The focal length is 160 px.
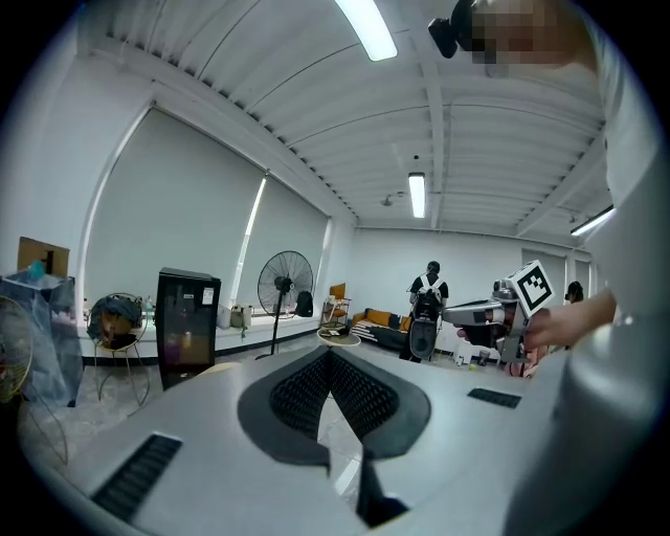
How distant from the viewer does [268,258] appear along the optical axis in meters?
2.230

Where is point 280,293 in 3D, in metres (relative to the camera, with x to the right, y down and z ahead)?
(-0.572, 0.314, 1.723)

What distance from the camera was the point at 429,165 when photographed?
1.646 metres

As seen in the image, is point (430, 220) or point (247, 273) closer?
point (247, 273)

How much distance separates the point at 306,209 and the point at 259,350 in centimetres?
240.9

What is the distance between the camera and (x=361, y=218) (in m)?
3.924

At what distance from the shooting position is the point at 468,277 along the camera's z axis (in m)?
2.611

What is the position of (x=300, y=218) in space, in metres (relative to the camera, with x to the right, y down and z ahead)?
(-0.520, -0.835, 2.672)

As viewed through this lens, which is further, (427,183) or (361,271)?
(361,271)

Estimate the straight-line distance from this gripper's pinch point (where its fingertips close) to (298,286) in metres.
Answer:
1.780

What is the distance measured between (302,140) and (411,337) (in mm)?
2788

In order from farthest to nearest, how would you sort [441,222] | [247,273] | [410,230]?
1. [410,230]
2. [441,222]
3. [247,273]

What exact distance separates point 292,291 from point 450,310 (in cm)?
177.6

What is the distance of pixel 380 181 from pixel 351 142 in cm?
87.5

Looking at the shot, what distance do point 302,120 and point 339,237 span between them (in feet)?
7.713

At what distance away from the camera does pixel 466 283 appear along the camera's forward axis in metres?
2.621

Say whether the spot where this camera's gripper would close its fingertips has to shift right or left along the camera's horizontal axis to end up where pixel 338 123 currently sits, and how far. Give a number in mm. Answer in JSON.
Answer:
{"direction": "right", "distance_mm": 78}

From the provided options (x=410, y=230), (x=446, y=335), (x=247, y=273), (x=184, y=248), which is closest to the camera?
(x=184, y=248)

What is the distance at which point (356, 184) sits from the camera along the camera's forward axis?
2.518m

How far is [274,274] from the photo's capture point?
1.659 meters

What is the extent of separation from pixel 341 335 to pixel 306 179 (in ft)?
7.746

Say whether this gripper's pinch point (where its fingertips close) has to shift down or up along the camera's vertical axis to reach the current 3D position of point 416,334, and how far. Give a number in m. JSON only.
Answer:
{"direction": "down", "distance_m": 0.754}

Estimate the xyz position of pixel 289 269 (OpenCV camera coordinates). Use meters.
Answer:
(-0.468, 0.042, 1.758)

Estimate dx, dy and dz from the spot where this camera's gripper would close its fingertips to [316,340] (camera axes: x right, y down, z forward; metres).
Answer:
(-0.266, 1.327, 2.628)

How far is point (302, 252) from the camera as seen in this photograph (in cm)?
280.1

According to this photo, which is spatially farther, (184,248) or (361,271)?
(361,271)

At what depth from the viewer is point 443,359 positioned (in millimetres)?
2358
